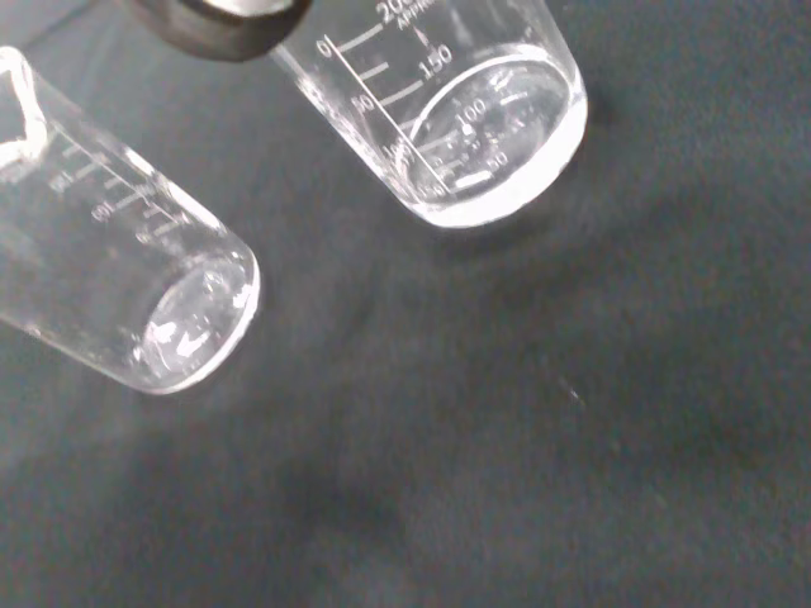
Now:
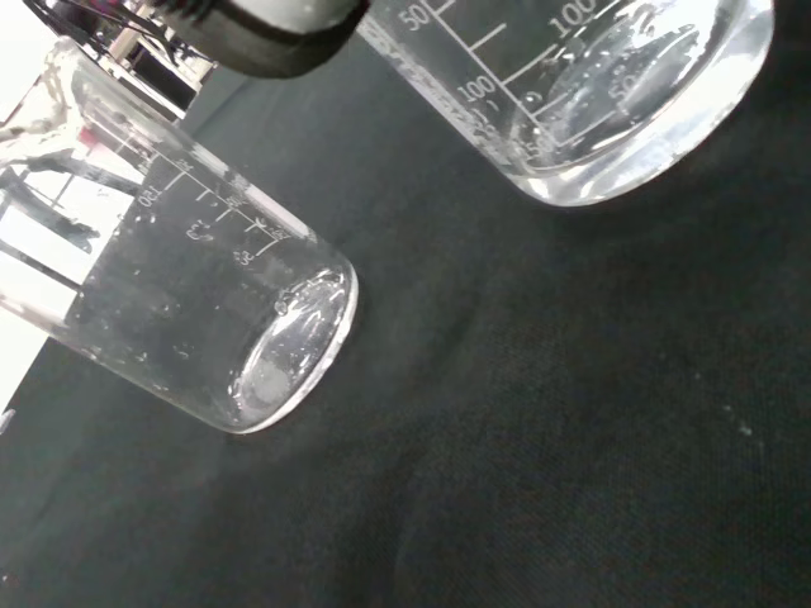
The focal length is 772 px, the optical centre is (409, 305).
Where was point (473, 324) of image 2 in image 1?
[374, 312]
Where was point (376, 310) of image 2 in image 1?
[280, 292]
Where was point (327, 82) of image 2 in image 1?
[171, 47]
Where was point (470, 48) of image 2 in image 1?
[396, 128]
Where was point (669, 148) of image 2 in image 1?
[519, 198]
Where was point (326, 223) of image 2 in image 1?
[210, 202]
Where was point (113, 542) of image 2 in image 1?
[25, 490]
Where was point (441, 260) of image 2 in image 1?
[337, 254]
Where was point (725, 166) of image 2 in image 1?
[555, 215]
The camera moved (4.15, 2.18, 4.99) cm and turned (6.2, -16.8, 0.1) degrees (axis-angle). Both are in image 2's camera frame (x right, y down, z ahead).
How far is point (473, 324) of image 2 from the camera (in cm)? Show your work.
Same point in image 1: (374, 312)
Lens distortion: small
Without the rotation = (374, 312) rotated by (-6.2, 16.8, -0.1) degrees = (605, 398)
Parallax in x = 605 - 473 = 132 px
Pixels from centre = 605 - 409 = 196 px
Depth = (focal length × move right - pixels from centre × move ahead) / parallax = (772 × 4.15 - 196 × 4.99) / 132 = (3203.8 - 978.04) / 132 = 2225.76 / 132 = 16.9 cm
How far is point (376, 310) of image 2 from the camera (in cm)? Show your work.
Same point in image 1: (280, 292)
Lens distortion: small
Without the rotation = (280, 292) rotated by (-6.2, 16.8, -0.1) degrees = (508, 376)
Parallax in x = 508 - 376 = 132 px
Pixels from centre = 508 - 409 = 99 px
Depth = (focal length × move right - pixels from centre × move ahead) / parallax = (772 × 4.15 - 99 × 4.99) / 132 = (3203.8 - 494.01) / 132 = 2709.79 / 132 = 20.5 cm
